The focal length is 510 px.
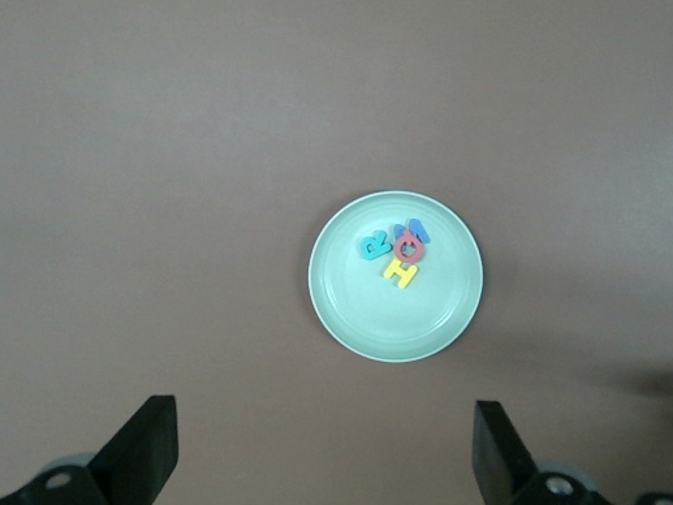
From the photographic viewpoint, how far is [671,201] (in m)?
0.564

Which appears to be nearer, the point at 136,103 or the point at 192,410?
the point at 136,103

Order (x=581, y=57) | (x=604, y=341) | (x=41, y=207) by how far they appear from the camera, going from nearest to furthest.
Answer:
(x=581, y=57), (x=604, y=341), (x=41, y=207)

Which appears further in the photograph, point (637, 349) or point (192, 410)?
point (192, 410)

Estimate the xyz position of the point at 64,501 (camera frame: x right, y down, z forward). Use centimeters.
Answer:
(-5.5, 5.1, 10.7)

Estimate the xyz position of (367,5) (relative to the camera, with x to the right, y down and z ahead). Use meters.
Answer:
(0.036, -0.286, 0.571)

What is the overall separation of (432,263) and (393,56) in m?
0.246

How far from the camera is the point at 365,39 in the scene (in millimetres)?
576

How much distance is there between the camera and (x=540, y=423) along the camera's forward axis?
24.02 inches

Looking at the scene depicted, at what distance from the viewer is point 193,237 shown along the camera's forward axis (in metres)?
0.623

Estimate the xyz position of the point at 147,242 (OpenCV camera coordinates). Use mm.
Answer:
(-232, -12, 630)

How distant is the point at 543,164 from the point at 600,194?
0.076m

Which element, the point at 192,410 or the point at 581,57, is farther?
the point at 192,410

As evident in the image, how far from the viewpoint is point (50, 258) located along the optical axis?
25.34 inches

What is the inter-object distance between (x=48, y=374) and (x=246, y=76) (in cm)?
45.4

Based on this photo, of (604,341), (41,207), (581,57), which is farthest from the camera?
(41,207)

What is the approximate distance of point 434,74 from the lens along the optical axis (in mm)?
573

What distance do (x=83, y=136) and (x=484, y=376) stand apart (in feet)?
1.868

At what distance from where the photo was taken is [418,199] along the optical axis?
1.878 ft

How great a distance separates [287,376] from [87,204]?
1.065 ft

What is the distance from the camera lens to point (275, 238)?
61.4 centimetres

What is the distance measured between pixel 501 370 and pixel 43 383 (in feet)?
1.899

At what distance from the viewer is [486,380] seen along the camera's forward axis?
0.610m
